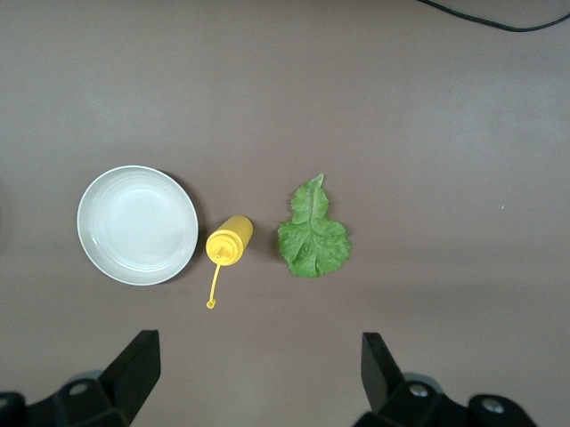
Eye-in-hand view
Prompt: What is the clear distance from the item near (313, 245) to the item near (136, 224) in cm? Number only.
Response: 13

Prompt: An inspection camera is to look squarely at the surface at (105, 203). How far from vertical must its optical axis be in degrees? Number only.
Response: 17

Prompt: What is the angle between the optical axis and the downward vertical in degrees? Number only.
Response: 9

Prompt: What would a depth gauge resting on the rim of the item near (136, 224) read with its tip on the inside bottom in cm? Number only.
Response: 2

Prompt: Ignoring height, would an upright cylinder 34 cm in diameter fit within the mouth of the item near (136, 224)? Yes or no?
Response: No.

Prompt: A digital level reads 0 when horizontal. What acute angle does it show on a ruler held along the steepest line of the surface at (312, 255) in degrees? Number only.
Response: 5

